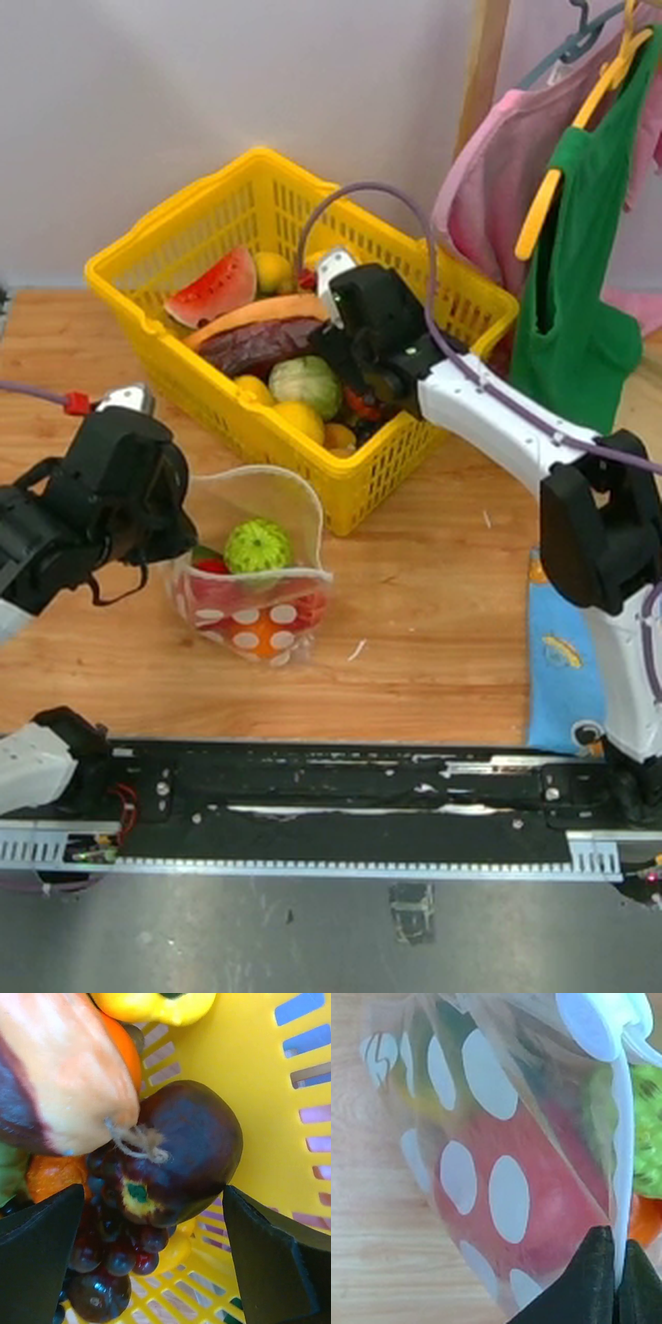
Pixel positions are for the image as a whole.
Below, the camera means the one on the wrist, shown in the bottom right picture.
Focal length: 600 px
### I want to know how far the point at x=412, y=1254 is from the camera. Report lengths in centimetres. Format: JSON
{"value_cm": 36.5}

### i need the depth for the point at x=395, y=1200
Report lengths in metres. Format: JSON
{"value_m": 0.359}

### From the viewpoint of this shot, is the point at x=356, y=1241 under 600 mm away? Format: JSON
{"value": true}

